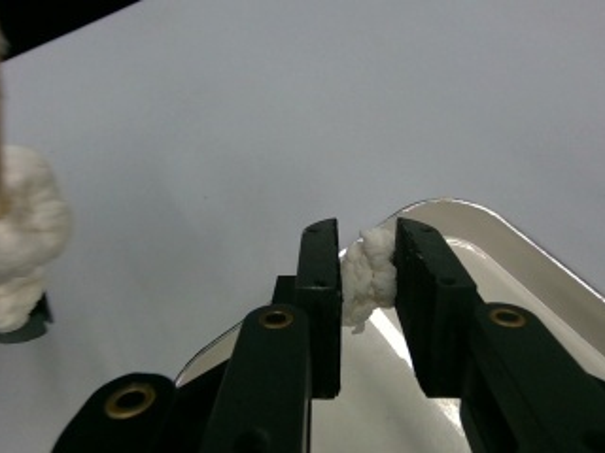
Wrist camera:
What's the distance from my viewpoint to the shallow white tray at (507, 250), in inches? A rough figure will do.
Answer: That's 6 inches.
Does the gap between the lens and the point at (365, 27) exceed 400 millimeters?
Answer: No.
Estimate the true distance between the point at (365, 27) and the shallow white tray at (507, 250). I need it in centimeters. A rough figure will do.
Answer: Straight line: 20 centimeters.
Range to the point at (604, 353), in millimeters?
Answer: Around 133 millimeters.
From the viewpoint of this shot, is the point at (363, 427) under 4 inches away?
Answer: No.
